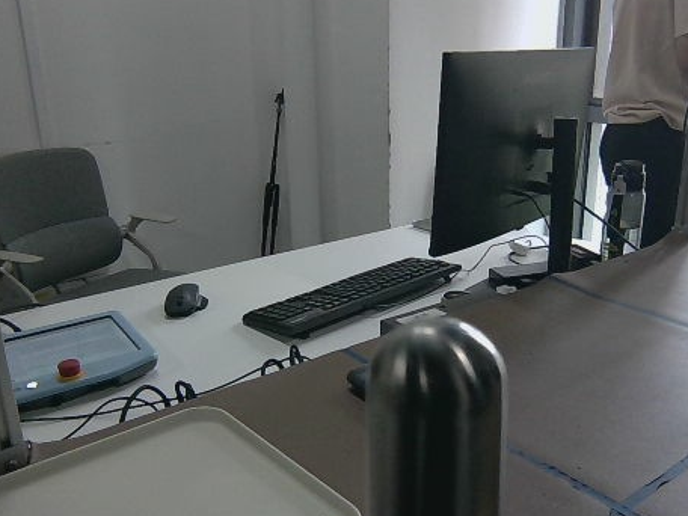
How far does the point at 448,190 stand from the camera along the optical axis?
1.093 m

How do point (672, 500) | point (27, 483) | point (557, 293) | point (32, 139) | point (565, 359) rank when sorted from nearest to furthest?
point (672, 500)
point (27, 483)
point (565, 359)
point (557, 293)
point (32, 139)

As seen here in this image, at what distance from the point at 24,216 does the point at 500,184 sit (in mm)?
1736

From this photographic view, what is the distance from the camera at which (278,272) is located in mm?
1501

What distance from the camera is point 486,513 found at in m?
0.105

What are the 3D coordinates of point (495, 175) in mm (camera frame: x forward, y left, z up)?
(1176, -255, 138)

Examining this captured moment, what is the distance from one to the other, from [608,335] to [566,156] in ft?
1.410

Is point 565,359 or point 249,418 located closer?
point 249,418

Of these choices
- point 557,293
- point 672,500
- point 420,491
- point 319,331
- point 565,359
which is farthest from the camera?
point 319,331

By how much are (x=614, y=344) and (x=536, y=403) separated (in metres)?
0.195

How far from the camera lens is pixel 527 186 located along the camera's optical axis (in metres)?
1.262

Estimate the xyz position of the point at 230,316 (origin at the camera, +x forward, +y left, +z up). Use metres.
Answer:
(1.271, 0.204, -0.105)

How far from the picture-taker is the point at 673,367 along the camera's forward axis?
0.796 meters

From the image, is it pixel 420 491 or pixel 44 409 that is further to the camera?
pixel 44 409

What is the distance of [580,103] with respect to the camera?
4.430ft

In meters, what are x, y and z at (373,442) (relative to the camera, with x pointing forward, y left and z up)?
(0.110, -0.005, -0.029)

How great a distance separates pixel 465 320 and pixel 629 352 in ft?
0.710

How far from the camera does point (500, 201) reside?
1207 mm

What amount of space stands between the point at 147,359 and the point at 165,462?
42.2cm

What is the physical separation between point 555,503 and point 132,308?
94.6 centimetres

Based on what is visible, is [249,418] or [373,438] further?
[249,418]

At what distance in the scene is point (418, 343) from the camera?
0.352ft

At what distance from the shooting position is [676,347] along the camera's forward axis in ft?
2.772
